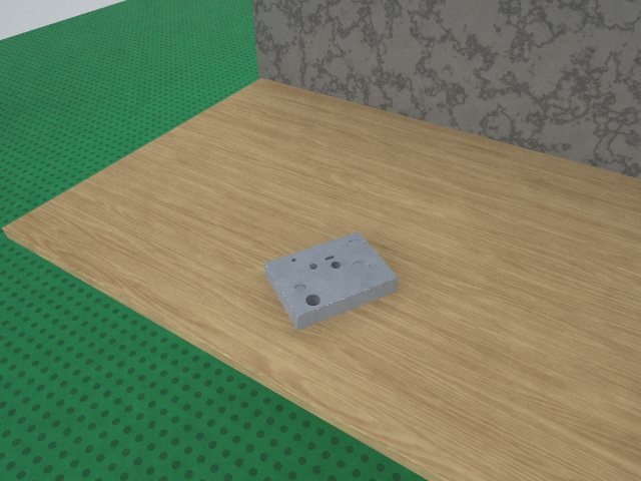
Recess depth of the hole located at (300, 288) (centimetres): 0.6
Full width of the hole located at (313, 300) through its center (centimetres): 2.7
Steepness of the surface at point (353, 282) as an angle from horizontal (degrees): 0
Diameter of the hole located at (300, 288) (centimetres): 2.2
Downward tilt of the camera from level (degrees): 41
